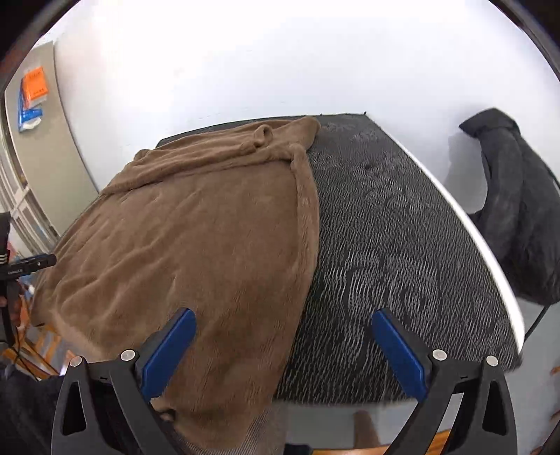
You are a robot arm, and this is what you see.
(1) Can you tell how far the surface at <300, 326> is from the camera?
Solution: Around 12.7 cm
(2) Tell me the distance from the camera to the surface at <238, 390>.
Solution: Around 9.7 cm
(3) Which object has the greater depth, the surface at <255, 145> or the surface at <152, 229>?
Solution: The surface at <255, 145>
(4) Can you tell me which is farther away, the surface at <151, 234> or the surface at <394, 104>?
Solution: The surface at <394, 104>
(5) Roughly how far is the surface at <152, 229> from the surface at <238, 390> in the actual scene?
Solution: Around 20.3 cm
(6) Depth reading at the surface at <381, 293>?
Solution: Around 13.4 cm
